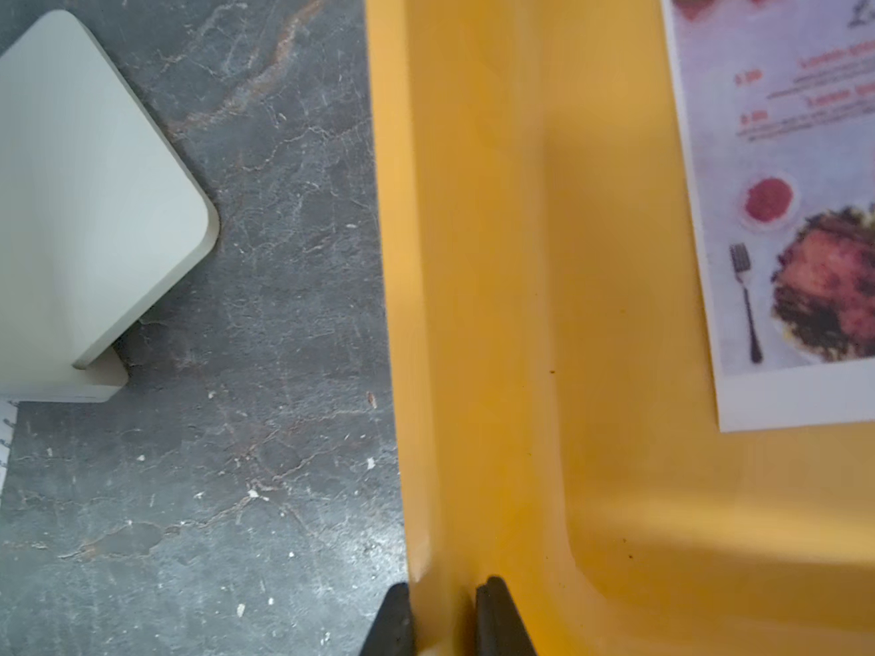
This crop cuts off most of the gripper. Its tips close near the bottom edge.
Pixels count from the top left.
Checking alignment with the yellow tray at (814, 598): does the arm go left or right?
right

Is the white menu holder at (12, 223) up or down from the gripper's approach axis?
up

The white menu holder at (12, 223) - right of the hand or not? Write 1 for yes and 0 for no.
0

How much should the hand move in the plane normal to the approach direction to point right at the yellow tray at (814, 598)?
right: 10.9 centimetres; down: 3.0 centimetres

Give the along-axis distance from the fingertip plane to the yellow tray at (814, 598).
2.8 centimetres

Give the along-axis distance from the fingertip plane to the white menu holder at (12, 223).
16.8 centimetres

